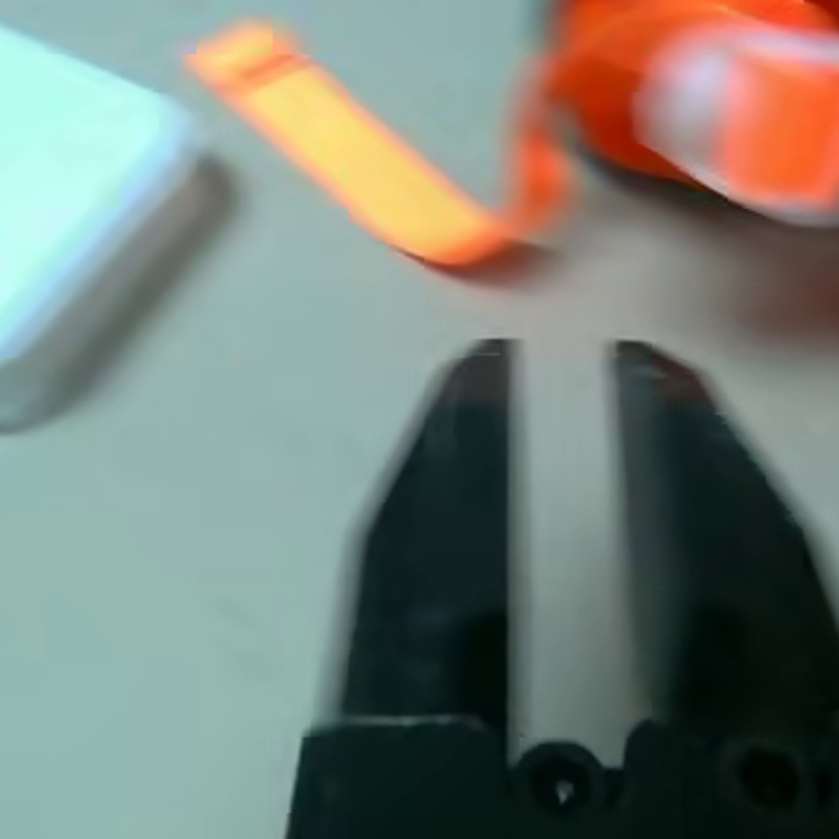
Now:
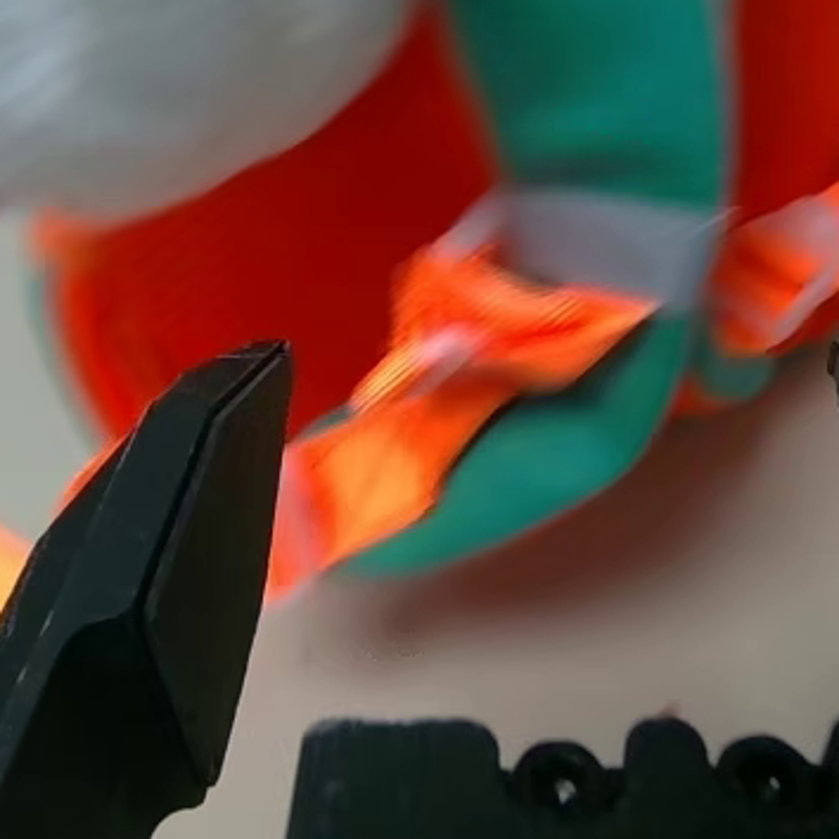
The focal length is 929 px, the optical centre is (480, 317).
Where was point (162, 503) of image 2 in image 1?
on the gripper
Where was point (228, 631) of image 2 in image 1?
on the gripper
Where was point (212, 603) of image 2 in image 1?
on the gripper
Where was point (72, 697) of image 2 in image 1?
on the gripper
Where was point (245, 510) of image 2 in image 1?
on the gripper
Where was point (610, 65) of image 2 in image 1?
out of view
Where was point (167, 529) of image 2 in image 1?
on the gripper
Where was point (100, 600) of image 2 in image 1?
on the gripper
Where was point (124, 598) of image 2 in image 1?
on the gripper
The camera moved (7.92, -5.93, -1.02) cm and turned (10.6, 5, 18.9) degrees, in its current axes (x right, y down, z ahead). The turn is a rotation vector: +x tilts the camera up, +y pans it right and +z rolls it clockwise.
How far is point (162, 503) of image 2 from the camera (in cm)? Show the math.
Same point in image 1: it moves with the camera, so can't triangulate
Estimated depth ≈ 8.8 cm
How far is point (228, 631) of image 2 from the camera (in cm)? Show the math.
Same point in image 1: it moves with the camera, so can't triangulate
Estimated depth ≈ 9.7 cm
